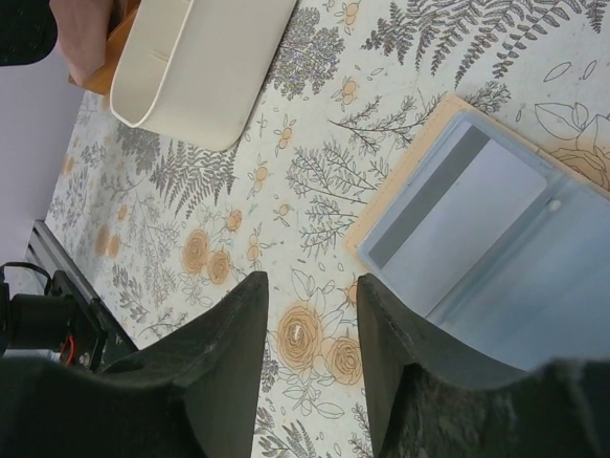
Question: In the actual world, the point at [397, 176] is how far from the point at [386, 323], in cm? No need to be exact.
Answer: About 16 cm

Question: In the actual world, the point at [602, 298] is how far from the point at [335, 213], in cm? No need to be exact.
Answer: About 16 cm

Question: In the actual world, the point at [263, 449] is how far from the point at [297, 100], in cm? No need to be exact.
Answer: About 24 cm

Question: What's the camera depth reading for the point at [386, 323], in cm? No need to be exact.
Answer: About 10 cm

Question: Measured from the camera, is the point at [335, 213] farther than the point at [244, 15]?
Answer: No

